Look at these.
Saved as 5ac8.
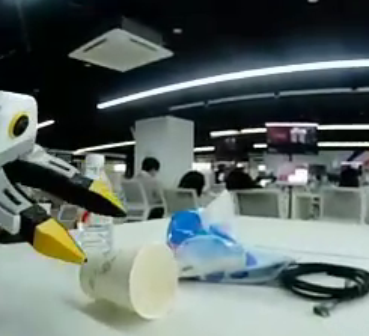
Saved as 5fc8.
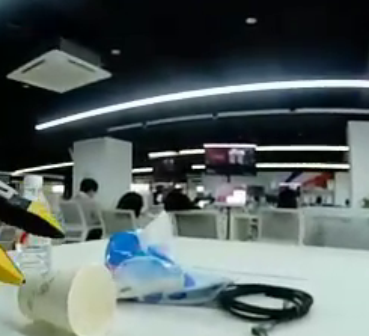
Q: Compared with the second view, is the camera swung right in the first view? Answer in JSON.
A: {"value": "no"}
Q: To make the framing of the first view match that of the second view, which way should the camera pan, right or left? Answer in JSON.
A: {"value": "right"}
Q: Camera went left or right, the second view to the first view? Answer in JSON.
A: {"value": "left"}
